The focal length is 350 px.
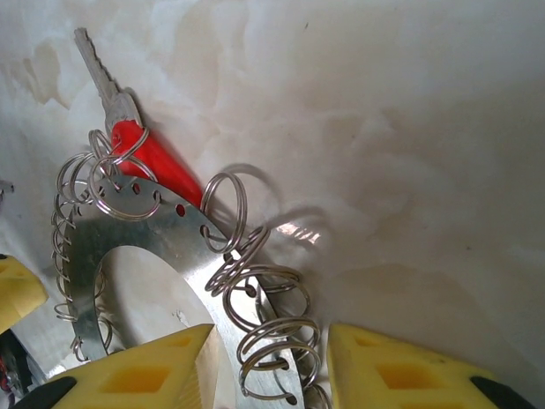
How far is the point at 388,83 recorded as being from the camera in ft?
0.219

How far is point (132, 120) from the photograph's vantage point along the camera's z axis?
12.0 cm

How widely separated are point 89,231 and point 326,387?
12.3 cm

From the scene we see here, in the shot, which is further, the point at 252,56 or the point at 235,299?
the point at 235,299

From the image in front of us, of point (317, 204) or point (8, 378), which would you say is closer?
point (317, 204)

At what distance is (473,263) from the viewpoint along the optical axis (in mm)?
66

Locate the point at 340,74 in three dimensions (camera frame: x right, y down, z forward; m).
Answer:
(0.014, -0.027, 0.072)

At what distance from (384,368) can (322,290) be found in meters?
0.025

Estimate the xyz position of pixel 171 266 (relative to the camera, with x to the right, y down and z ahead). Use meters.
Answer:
(-0.036, 0.022, 0.124)

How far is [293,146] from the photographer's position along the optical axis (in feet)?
0.277

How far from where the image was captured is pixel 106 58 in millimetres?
124

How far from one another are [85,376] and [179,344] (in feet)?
0.066

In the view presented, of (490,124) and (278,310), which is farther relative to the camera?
(278,310)

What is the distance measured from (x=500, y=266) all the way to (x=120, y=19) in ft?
0.417

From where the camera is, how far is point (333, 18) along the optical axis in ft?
0.230

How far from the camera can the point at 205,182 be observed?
0.355ft

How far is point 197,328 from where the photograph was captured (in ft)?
0.279
